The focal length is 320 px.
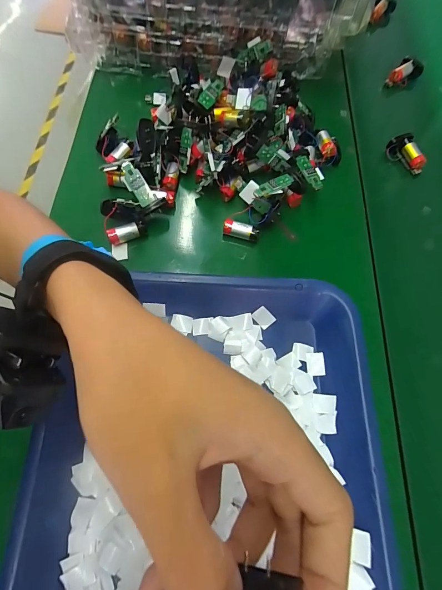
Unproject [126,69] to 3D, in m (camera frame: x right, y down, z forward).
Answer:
(-0.121, -0.290, 0.405)

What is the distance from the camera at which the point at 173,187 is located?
0.34 m

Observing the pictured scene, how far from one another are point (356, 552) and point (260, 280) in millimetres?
210

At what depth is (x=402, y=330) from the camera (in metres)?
0.37

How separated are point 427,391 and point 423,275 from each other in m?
0.13

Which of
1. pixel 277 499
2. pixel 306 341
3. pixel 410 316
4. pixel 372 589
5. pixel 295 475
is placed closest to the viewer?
pixel 295 475

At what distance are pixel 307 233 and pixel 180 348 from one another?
27.7cm

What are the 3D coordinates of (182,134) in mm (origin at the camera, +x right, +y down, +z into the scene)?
(-40, -168, 331)

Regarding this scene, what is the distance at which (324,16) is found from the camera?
0.35 metres

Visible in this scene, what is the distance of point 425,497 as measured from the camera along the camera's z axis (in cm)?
32.1

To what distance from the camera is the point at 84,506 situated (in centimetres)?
23.0

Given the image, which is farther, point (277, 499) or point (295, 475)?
point (277, 499)

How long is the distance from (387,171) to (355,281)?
0.15 m

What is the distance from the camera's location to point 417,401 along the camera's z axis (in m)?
0.36

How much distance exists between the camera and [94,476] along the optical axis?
238mm

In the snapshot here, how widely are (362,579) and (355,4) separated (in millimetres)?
530

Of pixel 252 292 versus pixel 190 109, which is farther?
pixel 190 109

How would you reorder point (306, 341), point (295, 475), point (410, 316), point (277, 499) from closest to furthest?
point (295, 475) < point (277, 499) < point (306, 341) < point (410, 316)

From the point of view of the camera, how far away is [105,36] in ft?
1.31

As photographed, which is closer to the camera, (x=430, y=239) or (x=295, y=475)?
(x=295, y=475)

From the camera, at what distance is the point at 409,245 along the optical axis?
1.170 feet

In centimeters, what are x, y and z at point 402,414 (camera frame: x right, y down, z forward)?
(20.8, 13.6, 36.0)

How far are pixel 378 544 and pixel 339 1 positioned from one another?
0.50 meters
